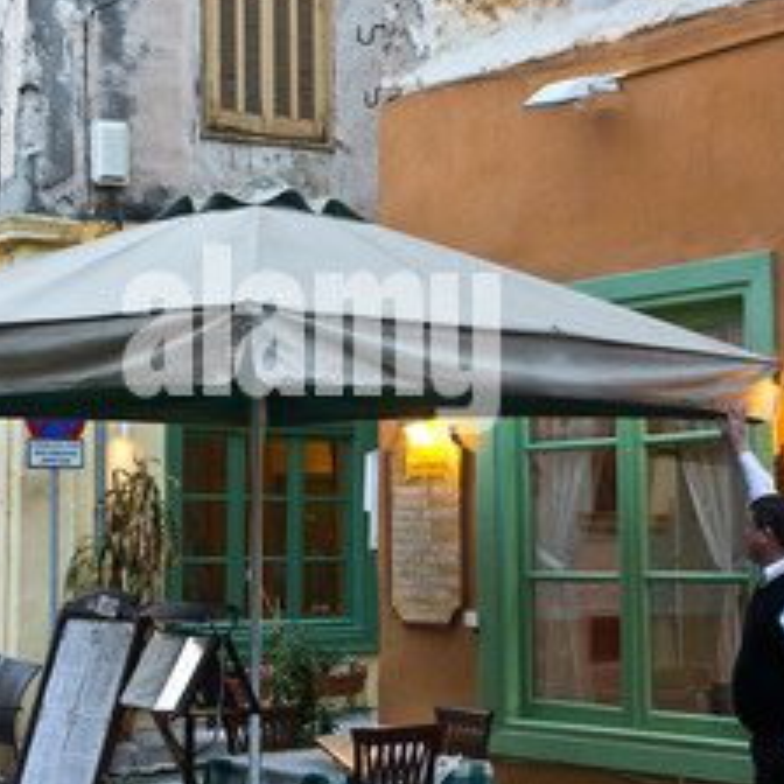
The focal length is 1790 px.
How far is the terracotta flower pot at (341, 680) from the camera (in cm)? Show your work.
Endpoints: (315, 686), (366, 679)
True size ≈ 30.2 cm
Apparent size = √((366 − 315)² + (686 − 679)²) = 51 px
Distance from the camera = focal length × true size / apparent size = 1790 × 30.2 / 51 = 1060.0 cm
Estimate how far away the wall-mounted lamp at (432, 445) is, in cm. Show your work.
Endpoints: (404, 449), (462, 449)
True size ≈ 29.1 cm
Apparent size = 462 − 404 = 58 px
Distance from the camera = focal length × true size / apparent size = 1790 × 29.1 / 58 = 898.1 cm
